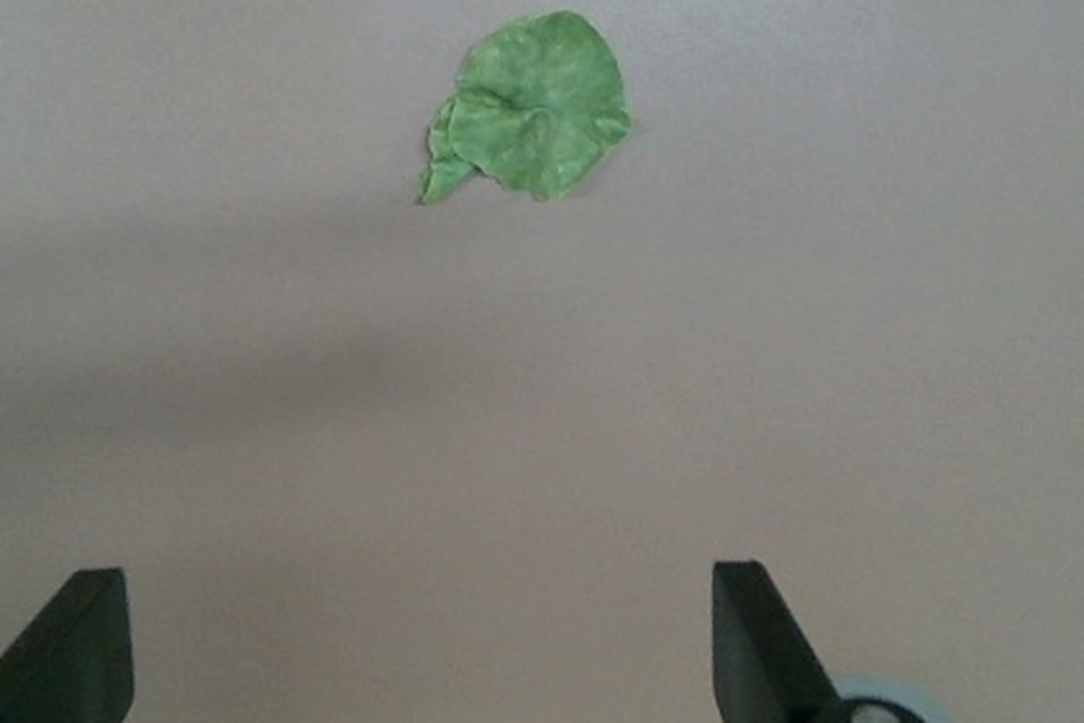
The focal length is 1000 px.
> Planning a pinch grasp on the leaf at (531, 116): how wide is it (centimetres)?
Just about 11.0 cm.
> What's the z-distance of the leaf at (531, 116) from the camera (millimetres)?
About 601 mm.
